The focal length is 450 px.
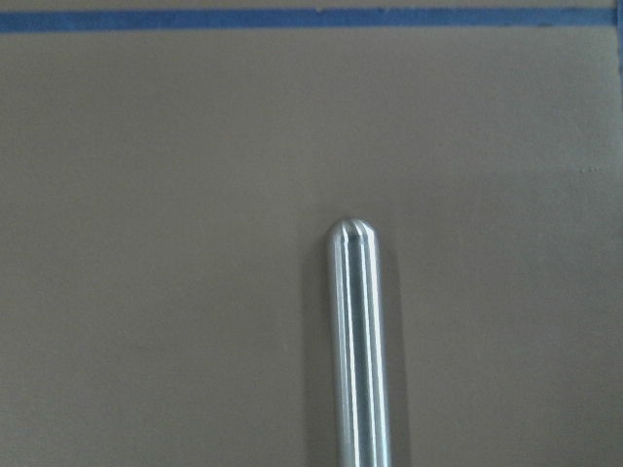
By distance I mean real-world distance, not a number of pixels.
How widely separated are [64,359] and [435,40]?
0.24 m

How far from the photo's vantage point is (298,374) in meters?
0.23

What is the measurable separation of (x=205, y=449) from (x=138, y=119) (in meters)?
0.16

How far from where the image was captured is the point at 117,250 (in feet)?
0.70

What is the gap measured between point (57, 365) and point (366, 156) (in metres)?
0.18

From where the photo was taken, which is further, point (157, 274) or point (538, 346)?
point (538, 346)

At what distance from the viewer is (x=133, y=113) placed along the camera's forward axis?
0.22 m

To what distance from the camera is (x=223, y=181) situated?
0.22 m

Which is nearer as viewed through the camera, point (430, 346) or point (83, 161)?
point (83, 161)

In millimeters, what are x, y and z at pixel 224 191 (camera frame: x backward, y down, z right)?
(-222, -22, -43)

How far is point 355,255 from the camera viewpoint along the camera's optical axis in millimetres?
219

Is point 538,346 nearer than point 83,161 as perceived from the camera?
No

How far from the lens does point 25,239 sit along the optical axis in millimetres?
209

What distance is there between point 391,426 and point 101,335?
150 millimetres

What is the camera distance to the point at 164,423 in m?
0.22

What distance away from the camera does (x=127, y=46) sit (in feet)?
0.71

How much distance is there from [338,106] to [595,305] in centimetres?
17.7

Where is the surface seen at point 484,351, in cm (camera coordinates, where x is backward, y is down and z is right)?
(-23.8, 6.1, 9.1)

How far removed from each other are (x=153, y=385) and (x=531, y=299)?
0.652ft

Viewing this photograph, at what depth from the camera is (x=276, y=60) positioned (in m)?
0.23

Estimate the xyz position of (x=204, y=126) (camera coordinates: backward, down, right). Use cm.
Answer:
(-22.1, -5.3, -5.2)
